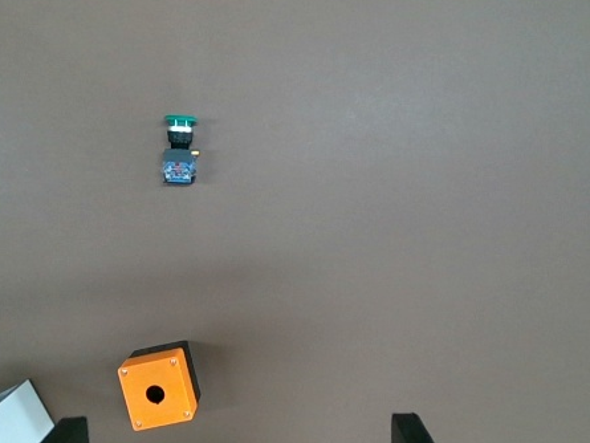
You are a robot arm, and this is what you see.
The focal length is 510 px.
**Question:** What depth does the camera see the orange box @ 159,387 at? A rough figure will do. Tell me briefly.
**Answer:** About 596 mm.

**Question:** Give the 3D distance separating the orange box @ 159,387 and point 463,284. A rough figure will do. Tell me briefly.
**Answer:** They're about 390 mm apart.

**Question:** Report the depth value at point 463,284. A rough figure will do. Tell me briefly.
**Answer:** Close to 640 mm.

**Question:** Point 297,218 is less than 1500 mm from camera, true?
**Answer:** yes

**Question:** Point 237,52 — depth? A rough figure will do. Tell me briefly.
**Answer:** Somewhere near 611 mm.

